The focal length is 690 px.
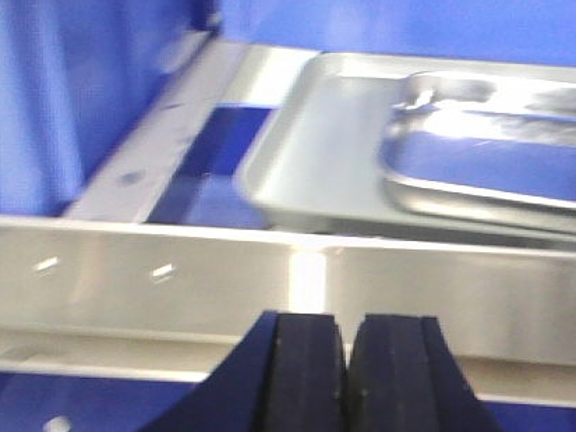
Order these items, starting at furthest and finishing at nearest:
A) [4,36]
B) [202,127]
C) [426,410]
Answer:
1. [202,127]
2. [4,36]
3. [426,410]

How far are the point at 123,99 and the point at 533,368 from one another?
0.932 ft

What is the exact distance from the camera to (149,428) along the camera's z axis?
8.3cm

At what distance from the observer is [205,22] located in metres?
0.590

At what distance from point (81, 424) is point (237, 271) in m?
0.620

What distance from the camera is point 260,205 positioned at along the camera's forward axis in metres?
0.372

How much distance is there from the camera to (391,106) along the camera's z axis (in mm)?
486

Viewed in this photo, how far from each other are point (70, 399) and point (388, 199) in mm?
644

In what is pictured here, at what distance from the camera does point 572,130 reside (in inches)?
19.12

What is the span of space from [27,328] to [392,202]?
20.1 cm

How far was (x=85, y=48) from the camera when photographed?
0.371 metres

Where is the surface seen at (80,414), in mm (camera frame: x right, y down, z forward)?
(-253, 244, 870)

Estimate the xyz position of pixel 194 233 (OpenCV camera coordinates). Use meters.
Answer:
(-0.044, 0.008, 0.327)

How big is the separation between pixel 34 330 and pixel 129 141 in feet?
0.420

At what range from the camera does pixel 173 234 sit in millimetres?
327

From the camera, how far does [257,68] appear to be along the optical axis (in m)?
0.549

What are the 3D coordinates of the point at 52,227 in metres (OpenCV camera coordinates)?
(-0.109, 0.005, 0.329)

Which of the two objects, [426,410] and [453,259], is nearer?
[426,410]

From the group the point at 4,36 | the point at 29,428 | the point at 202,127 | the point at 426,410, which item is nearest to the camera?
the point at 426,410

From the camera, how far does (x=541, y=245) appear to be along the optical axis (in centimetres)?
33.8

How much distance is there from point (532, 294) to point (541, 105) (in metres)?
0.236

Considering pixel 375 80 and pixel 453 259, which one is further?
pixel 375 80
